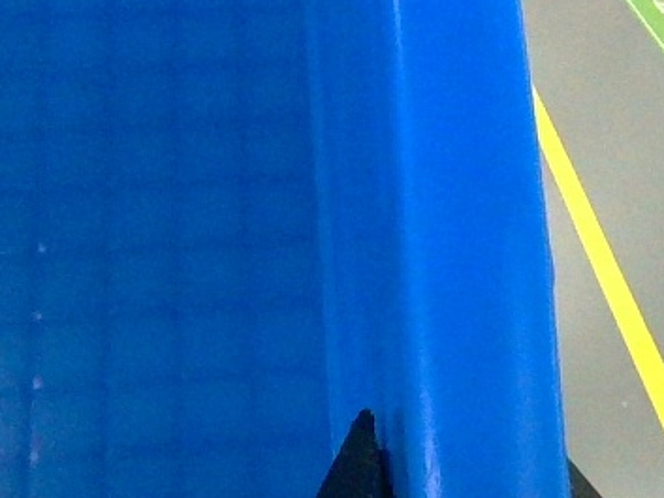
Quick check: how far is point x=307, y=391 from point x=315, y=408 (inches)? I'd say 0.2 in.
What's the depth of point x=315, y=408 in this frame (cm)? Roughly 22.3 cm from the viewpoint.
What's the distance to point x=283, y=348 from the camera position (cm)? About 22.9 cm.
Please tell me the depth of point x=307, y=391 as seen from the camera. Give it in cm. That's 22.5 cm.
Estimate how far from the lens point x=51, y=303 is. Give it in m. Depth: 0.234 m.
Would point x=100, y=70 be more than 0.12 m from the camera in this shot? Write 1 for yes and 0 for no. 1
